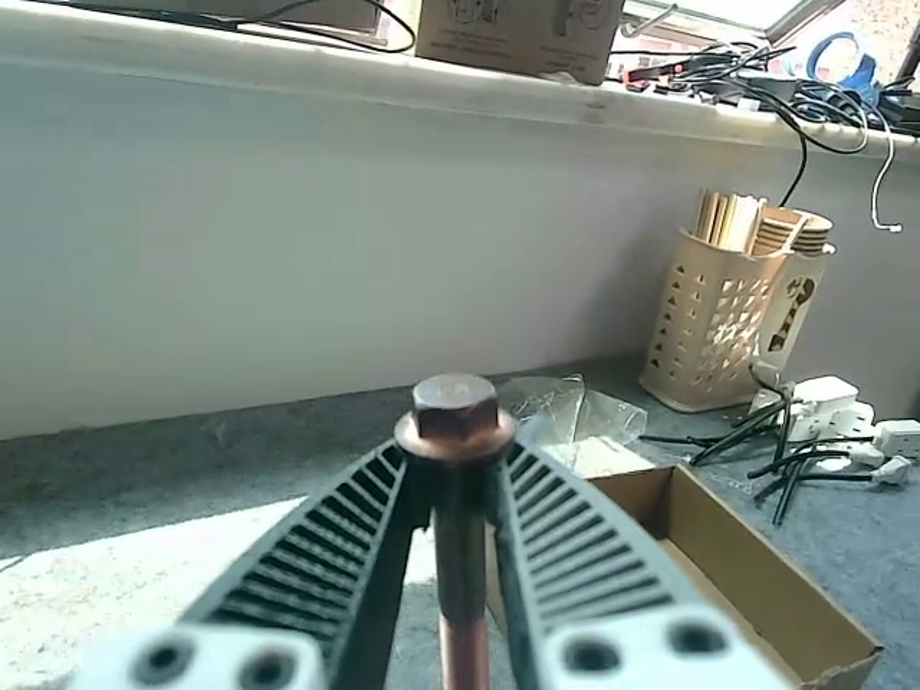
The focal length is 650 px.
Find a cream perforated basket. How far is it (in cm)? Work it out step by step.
Location: (716, 293)
Edges: (691, 411), (730, 252)
Apparent size = sqrt((730 - 691)**2 + (411 - 252)**2) = 164 px
Real size ~ 15.4 cm
Distance from the camera = focal length * real size / apparent size = 650 * 15.4 / 164 = 61.0 cm
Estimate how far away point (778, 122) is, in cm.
64.0
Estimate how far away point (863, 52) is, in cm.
80.5
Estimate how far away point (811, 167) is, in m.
0.70
